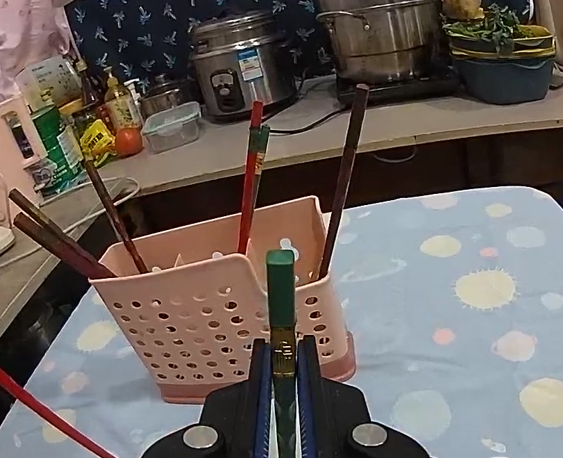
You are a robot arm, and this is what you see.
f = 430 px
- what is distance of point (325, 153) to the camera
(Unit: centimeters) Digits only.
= 75.2
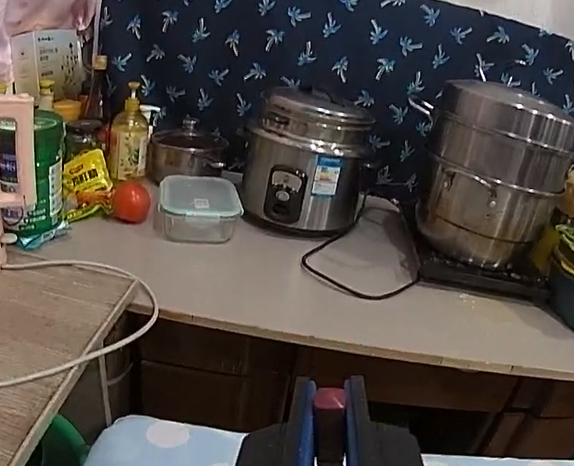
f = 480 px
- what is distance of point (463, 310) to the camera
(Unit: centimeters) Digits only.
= 78.6
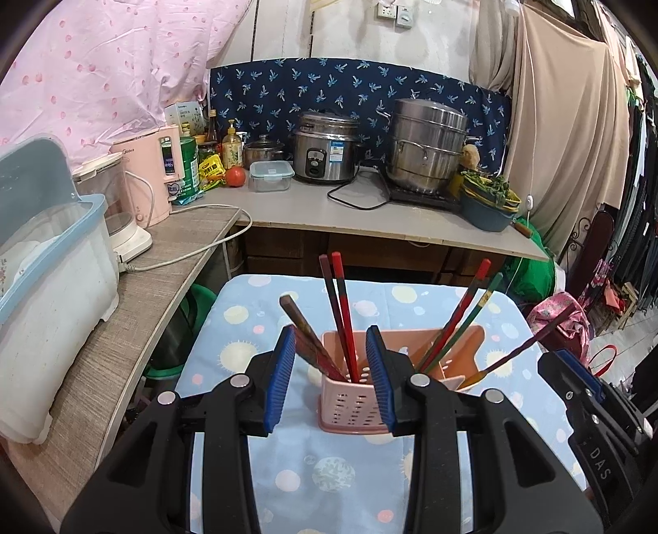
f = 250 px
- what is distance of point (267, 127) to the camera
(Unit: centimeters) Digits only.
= 104.6
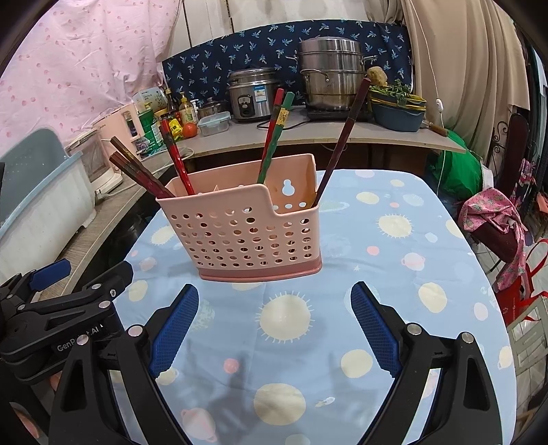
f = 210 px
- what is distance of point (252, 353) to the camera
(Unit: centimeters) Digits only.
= 21.5
